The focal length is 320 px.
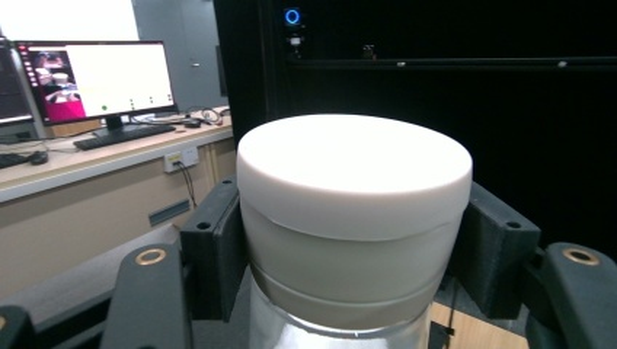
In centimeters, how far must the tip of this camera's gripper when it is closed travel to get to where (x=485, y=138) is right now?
112.7

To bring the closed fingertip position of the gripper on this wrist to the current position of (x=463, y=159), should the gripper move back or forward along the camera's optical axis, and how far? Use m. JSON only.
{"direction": "back", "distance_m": 0.040}

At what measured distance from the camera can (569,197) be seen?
97.2 cm

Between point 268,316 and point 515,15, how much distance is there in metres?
1.176

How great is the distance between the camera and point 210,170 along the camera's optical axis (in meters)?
1.598

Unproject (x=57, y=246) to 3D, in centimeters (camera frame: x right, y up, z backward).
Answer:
(-91.8, -26.7, -114.9)

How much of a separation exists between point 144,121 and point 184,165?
414 millimetres

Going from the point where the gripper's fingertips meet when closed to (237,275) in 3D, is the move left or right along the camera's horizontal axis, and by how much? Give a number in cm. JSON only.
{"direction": "left", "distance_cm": 2.9}

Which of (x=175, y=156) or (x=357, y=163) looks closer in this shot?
(x=357, y=163)

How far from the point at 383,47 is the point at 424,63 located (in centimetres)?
19.4

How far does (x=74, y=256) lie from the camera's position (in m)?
1.204

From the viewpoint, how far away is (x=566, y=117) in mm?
917

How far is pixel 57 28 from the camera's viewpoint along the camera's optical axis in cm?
354.8

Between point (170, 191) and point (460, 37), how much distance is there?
1.327 metres

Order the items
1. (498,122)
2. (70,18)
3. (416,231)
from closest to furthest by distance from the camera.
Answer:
1. (416,231)
2. (498,122)
3. (70,18)

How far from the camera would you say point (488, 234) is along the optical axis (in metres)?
0.073

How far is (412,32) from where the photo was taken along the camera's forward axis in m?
1.121

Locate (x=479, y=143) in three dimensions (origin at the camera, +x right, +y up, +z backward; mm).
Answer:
(591, 106, -1076)

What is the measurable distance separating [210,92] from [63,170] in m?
4.192

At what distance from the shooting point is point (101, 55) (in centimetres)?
137.8

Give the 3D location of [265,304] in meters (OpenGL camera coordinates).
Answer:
(-0.011, -0.033, -0.080)

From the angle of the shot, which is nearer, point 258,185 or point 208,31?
point 258,185

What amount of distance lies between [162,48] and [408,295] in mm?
1805

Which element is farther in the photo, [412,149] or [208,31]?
[208,31]

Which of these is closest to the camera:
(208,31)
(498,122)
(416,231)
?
(416,231)

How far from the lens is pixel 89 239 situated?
123.0cm

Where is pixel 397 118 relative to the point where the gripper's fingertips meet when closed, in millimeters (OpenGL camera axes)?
(342, 223, -1113)
